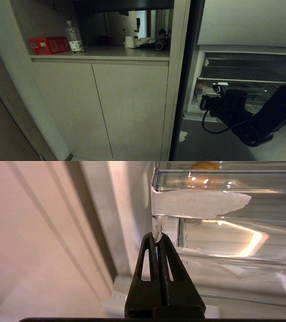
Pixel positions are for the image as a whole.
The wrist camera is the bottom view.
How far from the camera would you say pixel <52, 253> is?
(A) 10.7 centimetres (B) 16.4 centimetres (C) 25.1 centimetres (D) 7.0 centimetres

(C) 25.1 centimetres

